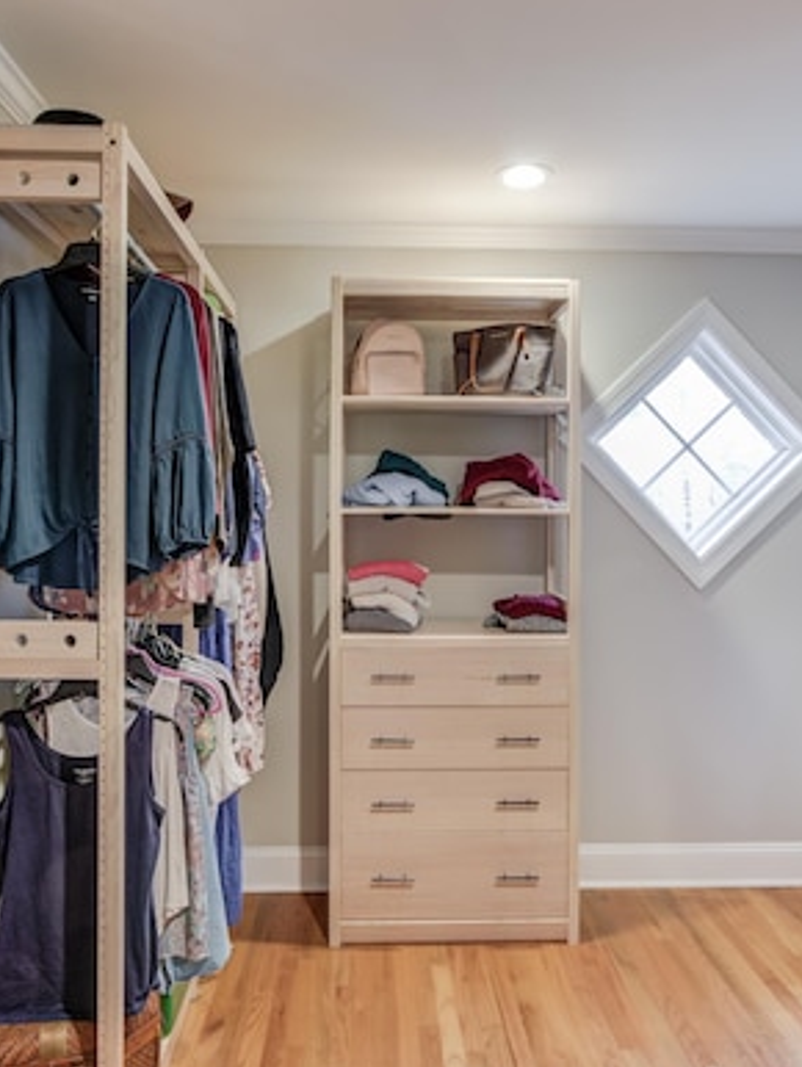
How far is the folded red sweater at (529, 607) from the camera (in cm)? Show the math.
Edge pixels: (492, 604), (565, 607)
Real size: about 24.5 cm
Size in the image = sqrt((565 - 492)^2 + (607 - 604)^2) = 73 px
Focal length: about 890 px
Depth = focal length * real size / size in the image = 890 * 24.5 / 73 = 298.7 cm
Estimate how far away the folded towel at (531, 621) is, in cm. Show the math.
Edge pixels: (485, 621), (566, 625)
Real size: about 26.9 cm
Size in the image = sqrt((566 - 485)^2 + (625 - 621)^2) = 81 px
Depth = focal length * real size / size in the image = 890 * 26.9 / 81 = 295.6 cm
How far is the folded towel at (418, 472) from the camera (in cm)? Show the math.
Edge pixels: (374, 466), (448, 490)
Real size: about 27.3 cm
Size in the image = sqrt((448 - 374)^2 + (490 - 466)^2) = 78 px
Depth = focal length * real size / size in the image = 890 * 27.3 / 78 = 311.5 cm
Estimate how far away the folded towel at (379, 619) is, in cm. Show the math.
Edge pixels: (343, 624), (415, 626)
Real size: about 23.8 cm
Size in the image = sqrt((415 - 343)^2 + (626 - 624)^2) = 72 px
Depth = focal length * real size / size in the image = 890 * 23.8 / 72 = 294.2 cm
